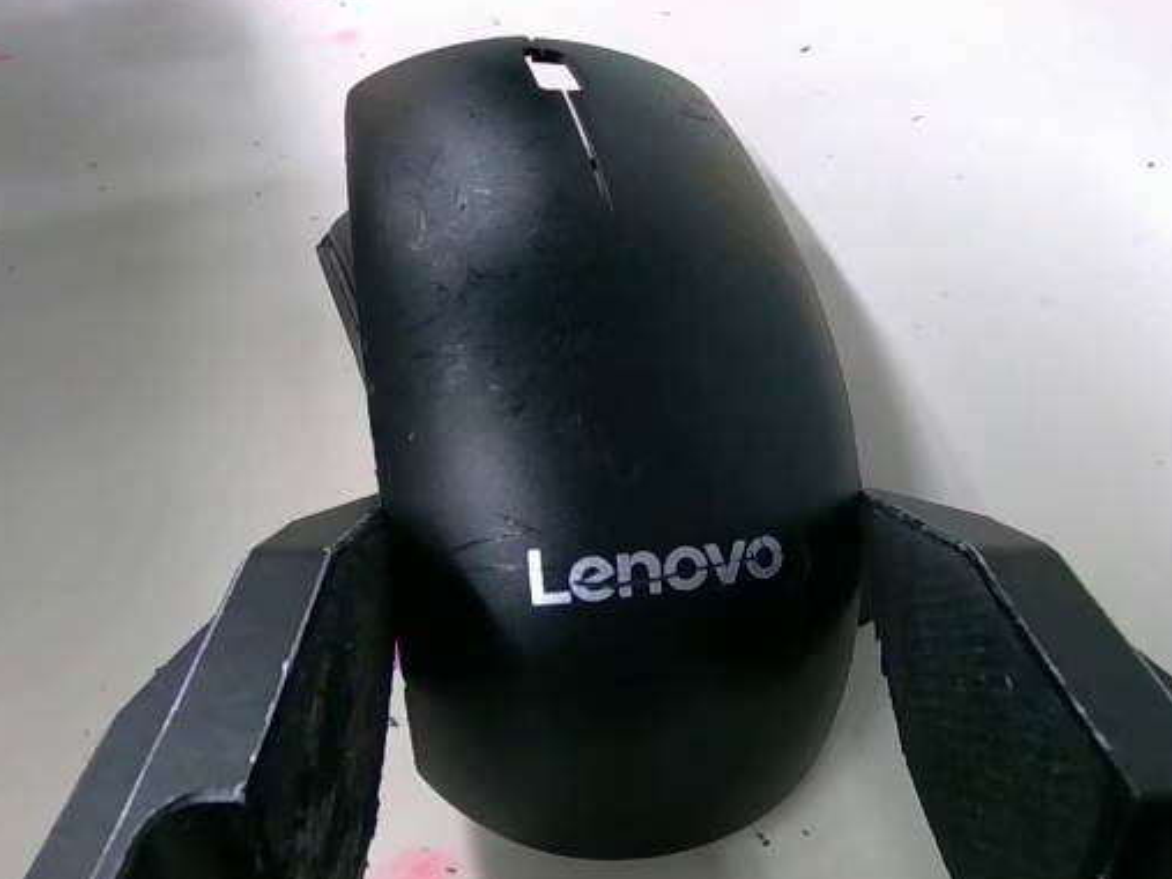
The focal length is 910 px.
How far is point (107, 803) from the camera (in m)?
0.06
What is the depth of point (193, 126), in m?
0.21
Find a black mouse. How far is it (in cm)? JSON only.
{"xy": [616, 433], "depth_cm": 9.8}
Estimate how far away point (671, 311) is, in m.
0.11
